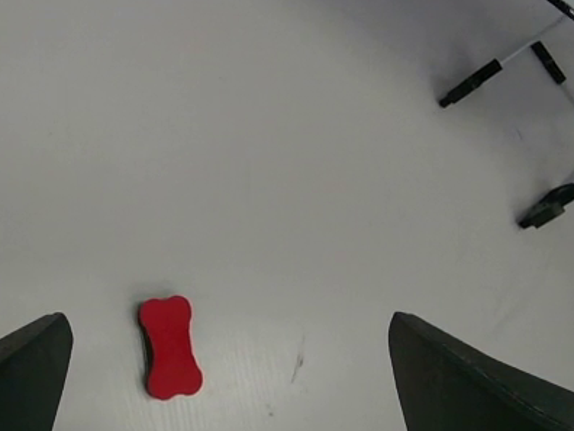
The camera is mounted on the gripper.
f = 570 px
Operator: Where along the depth axis is the surface at column 160, row 66, counting from the camera?
a. 7.5 inches b. 29.5 inches c. 11.8 inches d. 18.6 inches
Robot: d. 18.6 inches
Operator: Farther one, the surface at column 471, row 389 or the surface at column 9, row 302?
a. the surface at column 9, row 302 b. the surface at column 471, row 389
Robot: a. the surface at column 9, row 302
Operator: I want to know how far the surface at column 5, row 70 is from the camera.
a. 4.3 inches b. 8.5 inches c. 16.5 inches
Robot: c. 16.5 inches
Operator: Find the distance between the surface at column 232, row 148 and the camera.
a. 58.4 inches b. 18.9 inches c. 33.2 inches
Robot: b. 18.9 inches
